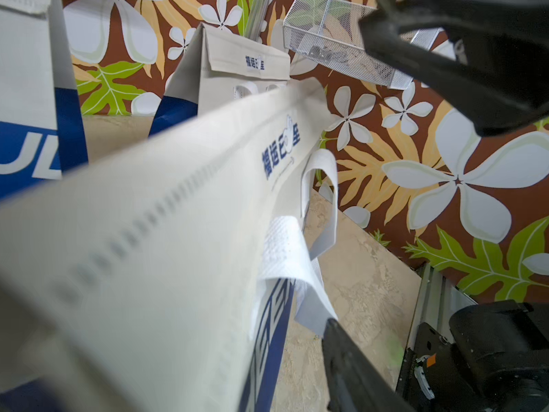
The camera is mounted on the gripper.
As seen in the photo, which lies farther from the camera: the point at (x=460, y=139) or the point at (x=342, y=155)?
The point at (x=342, y=155).
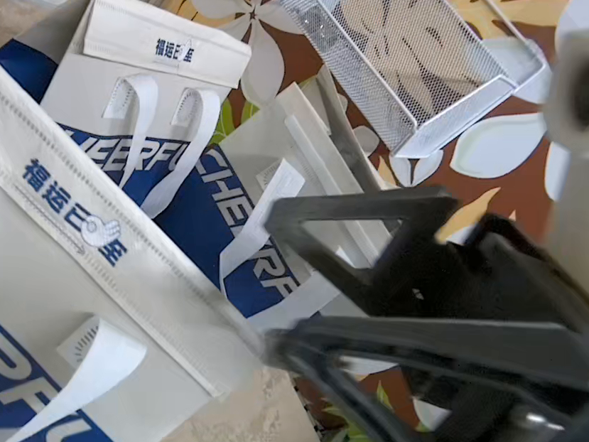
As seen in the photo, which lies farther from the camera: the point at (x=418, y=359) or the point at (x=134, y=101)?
The point at (x=134, y=101).
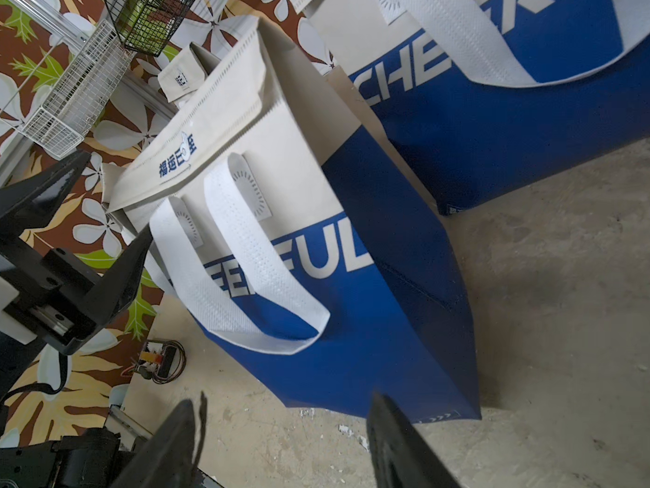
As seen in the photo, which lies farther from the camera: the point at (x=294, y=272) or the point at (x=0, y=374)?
The point at (x=0, y=374).
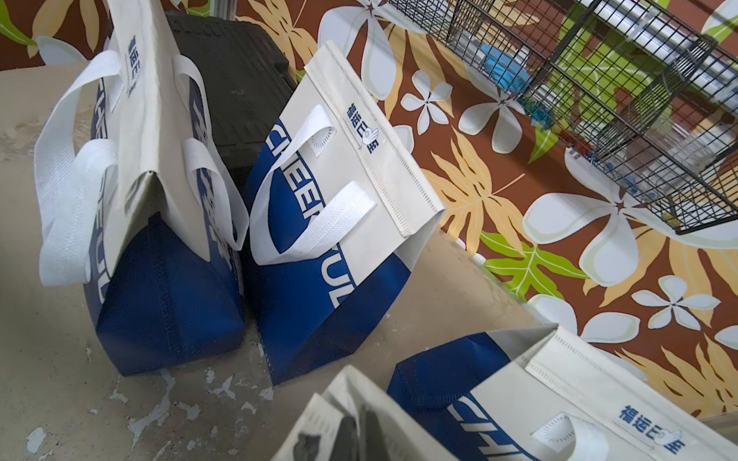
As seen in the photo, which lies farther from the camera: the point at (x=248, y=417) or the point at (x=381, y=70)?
The point at (x=381, y=70).
